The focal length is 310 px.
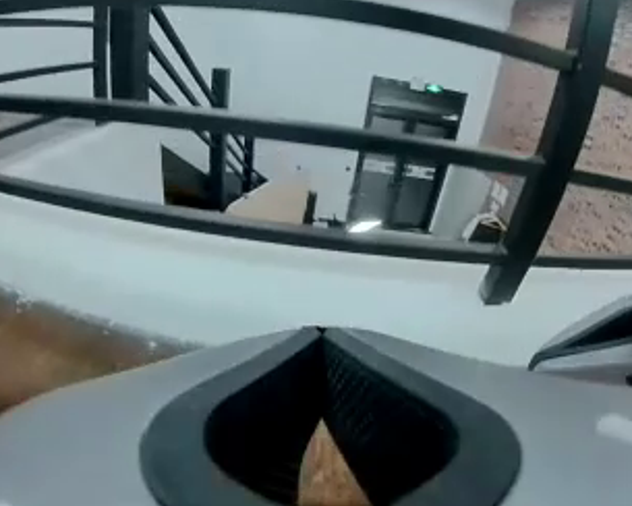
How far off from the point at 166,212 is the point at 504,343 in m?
0.661

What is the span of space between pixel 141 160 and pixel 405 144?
1527 mm

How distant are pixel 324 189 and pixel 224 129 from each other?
5.843 m

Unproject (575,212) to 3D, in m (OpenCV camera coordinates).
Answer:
(3.260, -0.364, 3.284)

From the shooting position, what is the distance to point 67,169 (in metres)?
0.969

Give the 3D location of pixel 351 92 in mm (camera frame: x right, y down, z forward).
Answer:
(640, -2847, 5067)

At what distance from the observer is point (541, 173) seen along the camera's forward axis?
429 millimetres

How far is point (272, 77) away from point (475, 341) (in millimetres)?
5482

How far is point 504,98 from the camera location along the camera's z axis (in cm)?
464.2

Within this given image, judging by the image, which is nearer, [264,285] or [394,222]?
[264,285]

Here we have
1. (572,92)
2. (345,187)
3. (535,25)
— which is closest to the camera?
(572,92)

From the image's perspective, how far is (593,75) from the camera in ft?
1.069

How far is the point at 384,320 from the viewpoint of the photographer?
21.40 inches

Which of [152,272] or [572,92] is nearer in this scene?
[572,92]

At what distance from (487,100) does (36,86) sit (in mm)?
6693

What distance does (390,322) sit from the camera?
0.542 m

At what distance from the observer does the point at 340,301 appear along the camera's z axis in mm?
563

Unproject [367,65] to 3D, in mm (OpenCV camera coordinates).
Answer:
(922, -3236, 4764)

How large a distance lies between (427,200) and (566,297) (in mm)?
6170

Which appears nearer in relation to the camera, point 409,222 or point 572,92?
point 572,92

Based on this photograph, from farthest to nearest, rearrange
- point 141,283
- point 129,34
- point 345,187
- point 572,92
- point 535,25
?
point 345,187 > point 535,25 > point 129,34 > point 141,283 > point 572,92

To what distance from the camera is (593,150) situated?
9.592 ft

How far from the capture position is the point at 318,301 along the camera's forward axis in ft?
1.829
